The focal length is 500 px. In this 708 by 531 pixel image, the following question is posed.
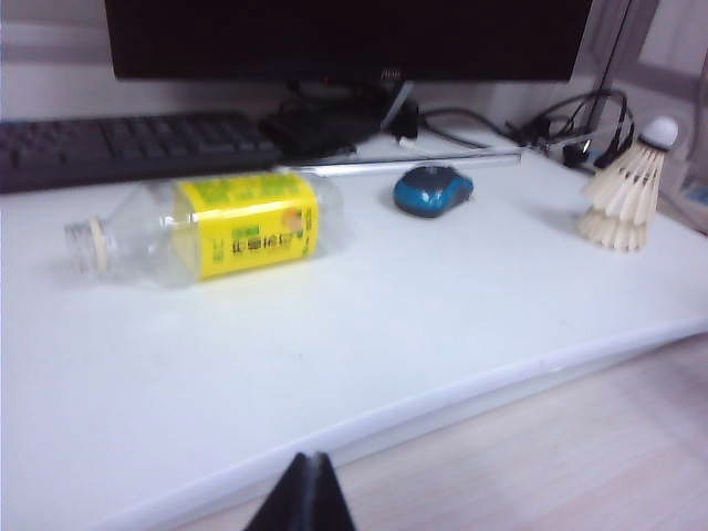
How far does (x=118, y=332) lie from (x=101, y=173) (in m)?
0.20

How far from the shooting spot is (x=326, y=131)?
0.56 m

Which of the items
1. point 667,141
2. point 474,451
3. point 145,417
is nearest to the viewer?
point 145,417

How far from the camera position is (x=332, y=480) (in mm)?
86

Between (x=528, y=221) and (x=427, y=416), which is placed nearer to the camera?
(x=427, y=416)

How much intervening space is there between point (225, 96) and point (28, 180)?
0.799 feet

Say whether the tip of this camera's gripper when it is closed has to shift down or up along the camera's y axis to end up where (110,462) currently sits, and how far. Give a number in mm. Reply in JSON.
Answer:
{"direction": "down", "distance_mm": 46}

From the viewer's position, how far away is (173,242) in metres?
0.31

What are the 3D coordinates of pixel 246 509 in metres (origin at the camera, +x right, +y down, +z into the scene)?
(-0.062, 0.127, 0.265)

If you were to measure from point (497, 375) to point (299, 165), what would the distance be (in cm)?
31.4

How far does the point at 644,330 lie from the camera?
1.158 ft

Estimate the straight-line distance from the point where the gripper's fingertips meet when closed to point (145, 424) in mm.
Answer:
172

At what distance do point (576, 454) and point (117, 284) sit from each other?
0.31 m

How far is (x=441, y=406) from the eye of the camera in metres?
0.28

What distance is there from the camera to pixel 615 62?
83.8 centimetres

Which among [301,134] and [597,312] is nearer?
[597,312]

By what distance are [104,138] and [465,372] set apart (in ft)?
1.26

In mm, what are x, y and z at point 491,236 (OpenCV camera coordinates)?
(114, -27, 447)

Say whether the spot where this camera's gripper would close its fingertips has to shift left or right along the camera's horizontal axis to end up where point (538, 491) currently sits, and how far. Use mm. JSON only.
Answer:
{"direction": "right", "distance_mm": 112}

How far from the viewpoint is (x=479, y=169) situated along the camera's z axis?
0.59 meters

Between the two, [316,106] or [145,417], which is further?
[316,106]

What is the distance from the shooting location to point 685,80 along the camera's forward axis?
750 mm

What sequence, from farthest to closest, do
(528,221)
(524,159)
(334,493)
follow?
(524,159) > (528,221) > (334,493)

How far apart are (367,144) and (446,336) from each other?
1.188ft

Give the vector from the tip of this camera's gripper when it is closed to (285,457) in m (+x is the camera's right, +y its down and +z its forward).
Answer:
(-0.027, 0.051, 0.139)

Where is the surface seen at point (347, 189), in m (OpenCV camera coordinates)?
(-0.015, -0.076, 0.496)

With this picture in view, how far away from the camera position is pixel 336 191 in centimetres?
36.3
